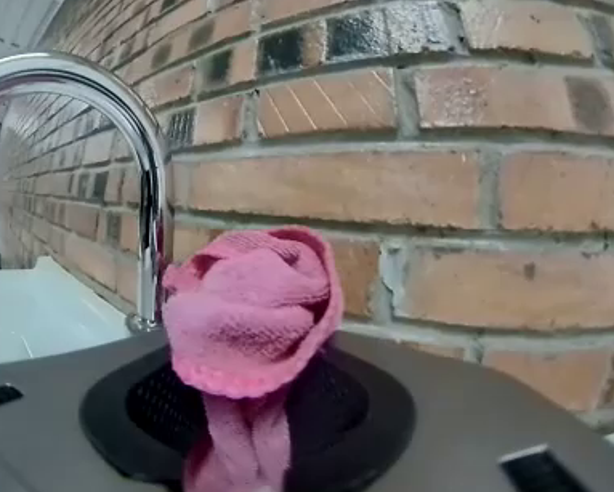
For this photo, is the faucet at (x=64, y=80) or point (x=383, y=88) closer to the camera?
I'd say the faucet at (x=64, y=80).
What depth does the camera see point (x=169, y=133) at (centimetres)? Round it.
It's about 22 cm away.
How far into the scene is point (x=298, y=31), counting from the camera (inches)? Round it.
Roughly 6 in.
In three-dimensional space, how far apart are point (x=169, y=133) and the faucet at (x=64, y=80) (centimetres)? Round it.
About 17 cm, straight-line.
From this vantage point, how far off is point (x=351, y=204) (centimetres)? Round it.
17 cm from the camera.
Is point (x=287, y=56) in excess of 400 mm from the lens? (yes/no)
no
